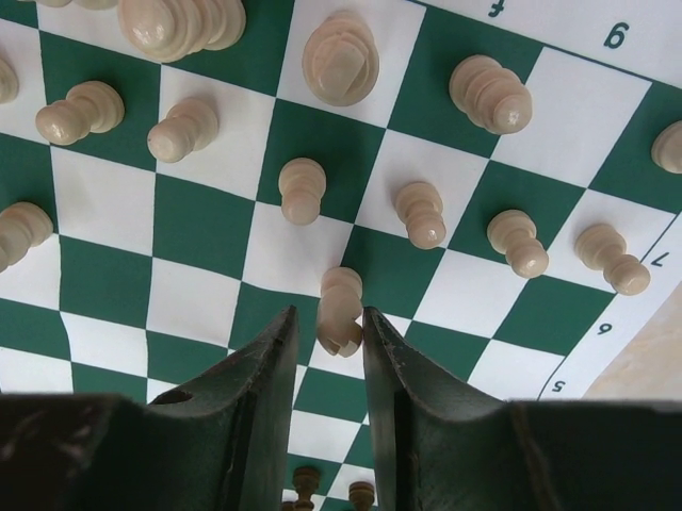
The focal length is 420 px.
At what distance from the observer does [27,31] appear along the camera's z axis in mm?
127

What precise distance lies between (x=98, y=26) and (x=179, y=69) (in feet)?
0.084

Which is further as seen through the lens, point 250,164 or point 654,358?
point 654,358

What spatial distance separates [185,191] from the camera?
0.152 meters

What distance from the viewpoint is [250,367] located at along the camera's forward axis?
0.089 meters

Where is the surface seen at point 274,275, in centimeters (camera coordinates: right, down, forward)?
(-2.7, 0.7, 17.0)

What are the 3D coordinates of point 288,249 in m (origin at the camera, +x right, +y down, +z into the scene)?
(-0.021, -0.004, 0.163)

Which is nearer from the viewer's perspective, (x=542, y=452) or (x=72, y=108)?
(x=542, y=452)

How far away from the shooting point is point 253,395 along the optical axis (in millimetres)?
74

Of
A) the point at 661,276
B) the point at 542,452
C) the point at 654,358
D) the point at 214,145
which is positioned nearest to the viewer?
the point at 542,452

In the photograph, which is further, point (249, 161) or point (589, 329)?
point (589, 329)

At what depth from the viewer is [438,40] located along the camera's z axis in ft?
0.406

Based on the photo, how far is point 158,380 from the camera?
206mm

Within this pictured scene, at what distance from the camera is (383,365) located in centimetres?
9.5

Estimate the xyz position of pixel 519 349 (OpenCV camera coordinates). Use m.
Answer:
(0.080, 0.041, 0.187)

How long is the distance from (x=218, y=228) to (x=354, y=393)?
10.4cm

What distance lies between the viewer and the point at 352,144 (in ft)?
0.463

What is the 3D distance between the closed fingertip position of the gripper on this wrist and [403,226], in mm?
43

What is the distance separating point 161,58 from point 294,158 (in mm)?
60

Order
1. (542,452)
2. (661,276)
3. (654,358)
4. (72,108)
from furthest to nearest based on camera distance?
(654,358)
(661,276)
(72,108)
(542,452)

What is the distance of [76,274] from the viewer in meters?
0.173

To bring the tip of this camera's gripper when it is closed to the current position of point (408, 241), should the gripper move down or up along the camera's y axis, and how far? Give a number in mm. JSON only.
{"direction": "up", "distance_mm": 27}

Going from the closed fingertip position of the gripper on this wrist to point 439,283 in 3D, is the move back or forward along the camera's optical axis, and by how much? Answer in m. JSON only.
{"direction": "forward", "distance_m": 0.021}

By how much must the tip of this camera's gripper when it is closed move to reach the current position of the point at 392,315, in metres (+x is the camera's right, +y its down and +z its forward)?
(0.026, 0.004, 0.030)

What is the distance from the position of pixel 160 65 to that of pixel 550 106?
0.408 ft

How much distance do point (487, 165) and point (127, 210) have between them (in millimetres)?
133

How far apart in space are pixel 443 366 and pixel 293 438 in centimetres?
9.4
